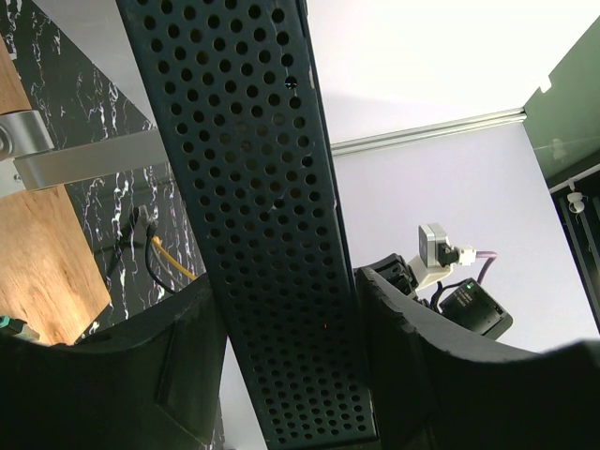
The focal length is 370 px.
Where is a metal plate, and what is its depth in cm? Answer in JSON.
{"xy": [230, 79], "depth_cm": 8.9}
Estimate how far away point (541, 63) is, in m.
0.84
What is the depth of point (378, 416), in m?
0.12
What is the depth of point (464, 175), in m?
1.04
